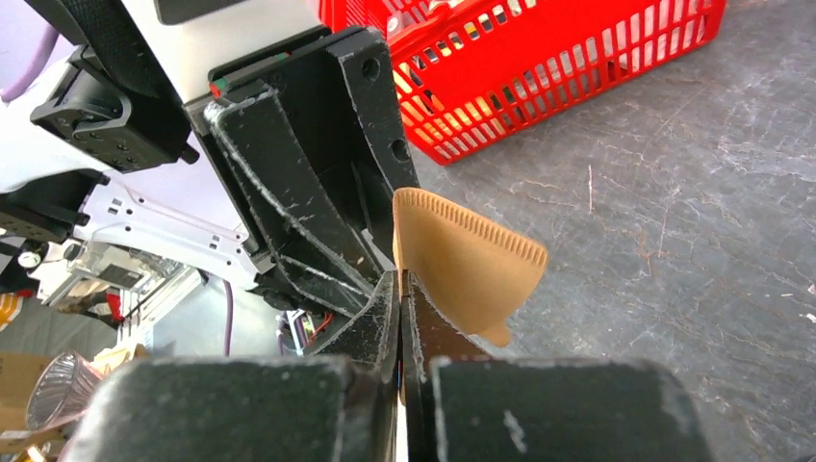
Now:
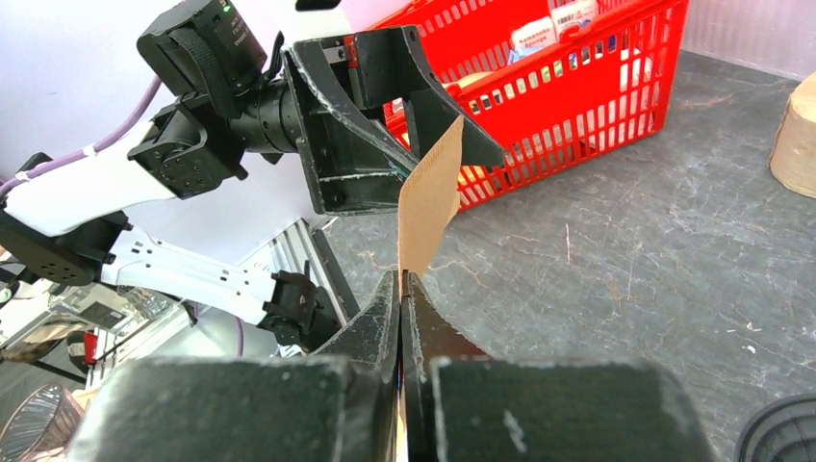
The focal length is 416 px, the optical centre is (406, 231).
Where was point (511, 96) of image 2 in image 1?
[517, 12]
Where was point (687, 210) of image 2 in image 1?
[741, 143]
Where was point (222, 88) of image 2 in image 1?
moved
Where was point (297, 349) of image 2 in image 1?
[302, 312]
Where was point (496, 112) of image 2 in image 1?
[500, 34]
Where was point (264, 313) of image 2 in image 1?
[255, 284]
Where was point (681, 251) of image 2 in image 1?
[729, 196]
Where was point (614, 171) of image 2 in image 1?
[650, 97]
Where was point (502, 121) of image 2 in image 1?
[509, 46]
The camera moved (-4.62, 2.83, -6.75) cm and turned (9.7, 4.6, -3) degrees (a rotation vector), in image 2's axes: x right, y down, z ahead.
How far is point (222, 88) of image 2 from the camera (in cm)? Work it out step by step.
Same point in image 1: it moved, so can't triangulate
Depth ~ 29.0 cm
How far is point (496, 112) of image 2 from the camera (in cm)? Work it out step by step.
Same point in image 1: (500, 34)
Lens distortion: small
Without the rotation = (500, 34) rotated by (-9.7, -4.6, 3) degrees = (468, 121)
Parallax in x = 468 - 496 = -28 px
Pixels from centre = 468 - 406 = 62 px
Depth = (focal length * move right - pixels from centre * move ahead) / parallax = (416 * (-4.62) - 62 * (-6.75)) / (-28) = (-1921.92 - (-418.5)) / (-28) = -1503.42 / (-28) = 53.7 cm
